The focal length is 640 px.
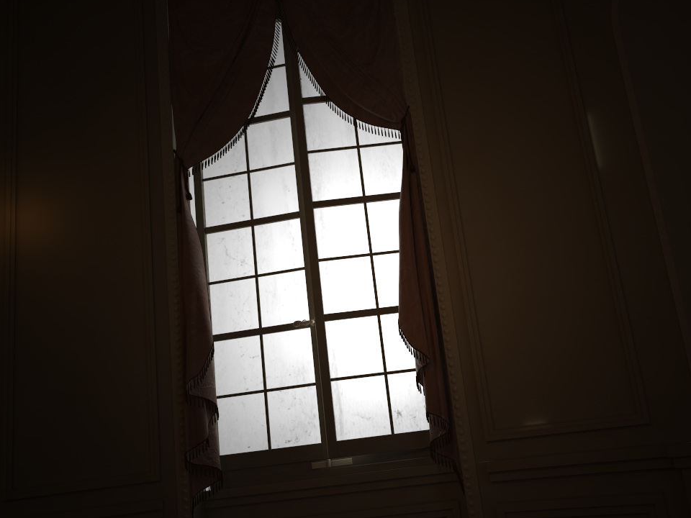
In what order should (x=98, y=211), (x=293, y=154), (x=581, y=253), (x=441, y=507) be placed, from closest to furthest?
(x=581, y=253) < (x=441, y=507) < (x=98, y=211) < (x=293, y=154)

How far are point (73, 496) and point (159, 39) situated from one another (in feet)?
8.11

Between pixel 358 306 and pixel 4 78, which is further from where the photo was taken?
pixel 4 78

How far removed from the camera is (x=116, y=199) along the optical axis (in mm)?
3468

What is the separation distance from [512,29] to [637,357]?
1.67 meters

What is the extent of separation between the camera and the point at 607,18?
111 inches

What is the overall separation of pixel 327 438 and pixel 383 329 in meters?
0.61

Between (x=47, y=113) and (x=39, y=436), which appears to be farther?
(x=47, y=113)

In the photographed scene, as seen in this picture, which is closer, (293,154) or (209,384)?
(209,384)

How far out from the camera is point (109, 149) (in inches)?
140

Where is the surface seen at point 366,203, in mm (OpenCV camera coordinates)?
(112, -296, 3453)

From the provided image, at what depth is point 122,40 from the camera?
374cm

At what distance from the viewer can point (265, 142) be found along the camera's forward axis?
3.75 m

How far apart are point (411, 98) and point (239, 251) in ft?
4.12

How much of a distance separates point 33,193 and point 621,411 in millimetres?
3039

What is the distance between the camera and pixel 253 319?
138 inches

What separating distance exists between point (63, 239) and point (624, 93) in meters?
2.80

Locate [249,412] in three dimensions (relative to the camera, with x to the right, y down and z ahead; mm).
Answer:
(-506, 811, 3371)

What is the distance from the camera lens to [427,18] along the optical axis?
3.36 meters

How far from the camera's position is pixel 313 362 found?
132 inches

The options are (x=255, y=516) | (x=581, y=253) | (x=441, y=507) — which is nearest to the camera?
(x=581, y=253)

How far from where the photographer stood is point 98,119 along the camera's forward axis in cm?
359

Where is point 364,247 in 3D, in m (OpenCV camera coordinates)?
(0.10, -0.06, 3.39)
